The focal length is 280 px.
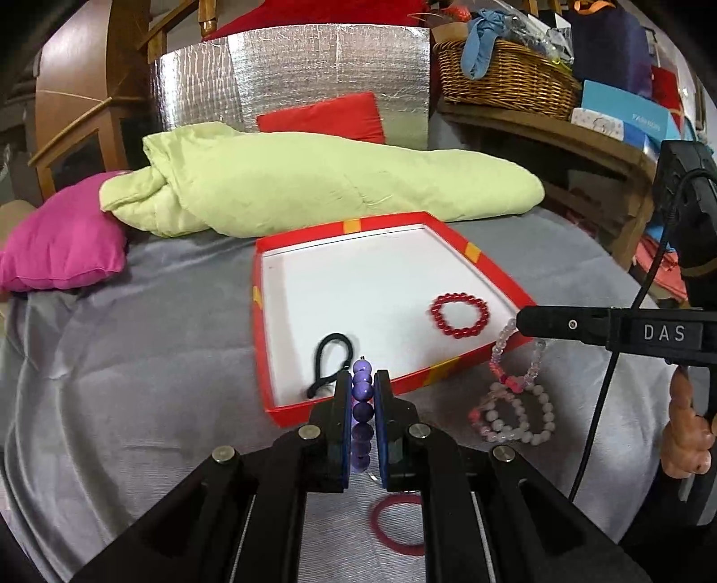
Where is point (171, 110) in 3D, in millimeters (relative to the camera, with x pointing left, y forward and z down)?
(650, 599, -688)

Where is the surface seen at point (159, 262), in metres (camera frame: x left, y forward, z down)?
(0.366, 0.407, -0.083)

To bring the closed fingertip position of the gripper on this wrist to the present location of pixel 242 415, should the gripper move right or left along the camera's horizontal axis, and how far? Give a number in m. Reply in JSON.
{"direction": "left", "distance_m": 0.096}

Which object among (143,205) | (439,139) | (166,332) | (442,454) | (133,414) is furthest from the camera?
(439,139)

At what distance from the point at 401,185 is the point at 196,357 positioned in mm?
381

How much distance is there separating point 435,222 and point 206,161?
1.223ft

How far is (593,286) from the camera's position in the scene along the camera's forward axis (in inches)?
12.38

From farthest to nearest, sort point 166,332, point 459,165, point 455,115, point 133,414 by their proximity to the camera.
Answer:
point 455,115, point 459,165, point 166,332, point 133,414

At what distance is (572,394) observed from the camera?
0.191m

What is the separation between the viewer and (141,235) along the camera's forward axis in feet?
1.310

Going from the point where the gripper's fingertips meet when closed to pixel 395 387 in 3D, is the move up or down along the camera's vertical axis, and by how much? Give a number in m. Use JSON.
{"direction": "down", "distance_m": 0.025}

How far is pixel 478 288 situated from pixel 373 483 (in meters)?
0.242

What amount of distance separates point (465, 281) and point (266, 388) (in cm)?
25.0

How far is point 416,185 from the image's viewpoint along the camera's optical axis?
0.413 meters

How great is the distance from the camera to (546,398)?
19.0 cm

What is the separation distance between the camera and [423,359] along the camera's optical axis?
235 mm

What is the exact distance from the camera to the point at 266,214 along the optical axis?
385 millimetres

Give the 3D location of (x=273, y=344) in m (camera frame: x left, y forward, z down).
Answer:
(0.082, 0.257, 0.036)

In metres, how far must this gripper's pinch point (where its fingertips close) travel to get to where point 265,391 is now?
0.098

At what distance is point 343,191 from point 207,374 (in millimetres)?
318

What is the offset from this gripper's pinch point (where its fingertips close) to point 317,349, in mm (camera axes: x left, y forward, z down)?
(36, 109, 2)

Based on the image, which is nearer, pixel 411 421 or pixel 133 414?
pixel 411 421

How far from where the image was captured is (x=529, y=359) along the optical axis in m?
0.227

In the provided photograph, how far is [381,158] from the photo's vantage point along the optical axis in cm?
40.2

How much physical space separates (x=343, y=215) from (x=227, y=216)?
18.2 cm

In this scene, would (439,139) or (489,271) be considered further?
(439,139)
